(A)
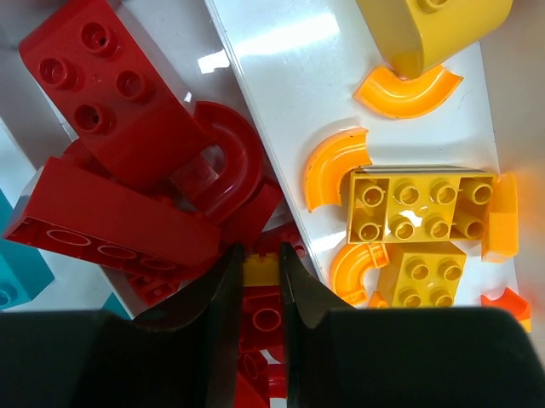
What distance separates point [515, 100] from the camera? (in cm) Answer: 13.6 centimetres
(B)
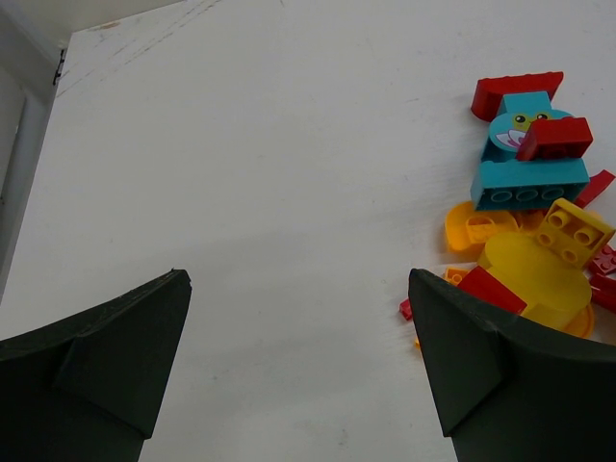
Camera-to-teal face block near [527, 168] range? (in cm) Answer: 24.2 centimetres
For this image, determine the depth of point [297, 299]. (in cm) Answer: 28.0 centimetres
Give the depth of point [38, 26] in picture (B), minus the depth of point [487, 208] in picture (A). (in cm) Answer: 35.9 centimetres
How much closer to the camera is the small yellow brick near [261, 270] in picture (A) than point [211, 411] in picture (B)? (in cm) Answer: 11.3 centimetres
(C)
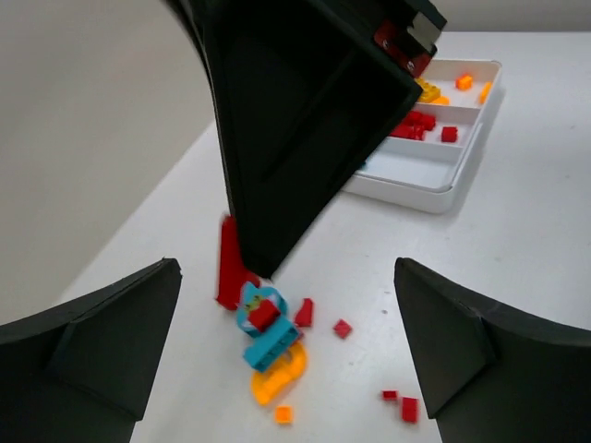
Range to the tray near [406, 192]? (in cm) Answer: 46.6 centimetres
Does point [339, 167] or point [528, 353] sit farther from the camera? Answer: Point [339, 167]
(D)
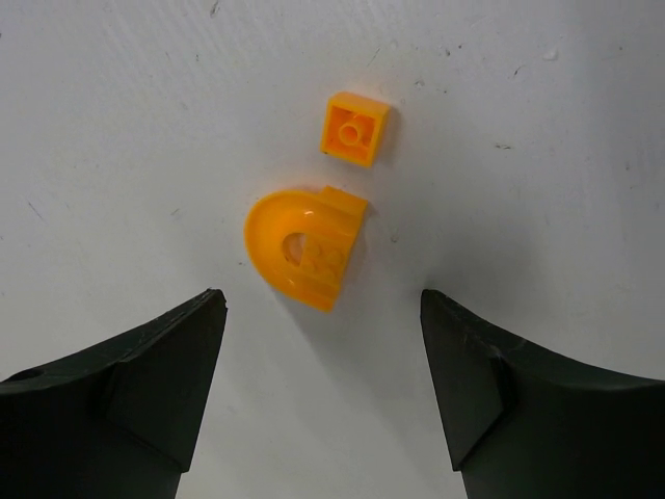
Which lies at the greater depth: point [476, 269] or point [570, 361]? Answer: Point [476, 269]
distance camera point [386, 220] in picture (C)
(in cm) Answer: 49.2 centimetres
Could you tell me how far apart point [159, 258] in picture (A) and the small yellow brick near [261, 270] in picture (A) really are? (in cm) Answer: 4.3 centimetres
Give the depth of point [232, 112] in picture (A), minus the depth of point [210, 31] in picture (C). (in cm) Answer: 3.3 centimetres
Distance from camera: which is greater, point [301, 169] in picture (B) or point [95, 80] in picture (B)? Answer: Point [95, 80] in picture (B)
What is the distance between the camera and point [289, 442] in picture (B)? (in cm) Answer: 23.7 centimetres
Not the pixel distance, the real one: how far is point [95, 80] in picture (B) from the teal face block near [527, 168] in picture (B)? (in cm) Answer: 47.4 centimetres
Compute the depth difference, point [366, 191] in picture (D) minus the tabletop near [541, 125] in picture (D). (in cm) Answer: 2.7 centimetres
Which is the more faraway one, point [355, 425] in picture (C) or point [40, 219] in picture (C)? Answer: Point [40, 219] in picture (C)
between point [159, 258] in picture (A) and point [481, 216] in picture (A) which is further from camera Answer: Point [481, 216] in picture (A)
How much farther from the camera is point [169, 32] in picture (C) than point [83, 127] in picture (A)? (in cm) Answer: 50.3 centimetres
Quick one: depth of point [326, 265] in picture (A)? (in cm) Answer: 17.2 centimetres
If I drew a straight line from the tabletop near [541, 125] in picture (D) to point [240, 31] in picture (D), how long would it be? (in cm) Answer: 8.9 centimetres
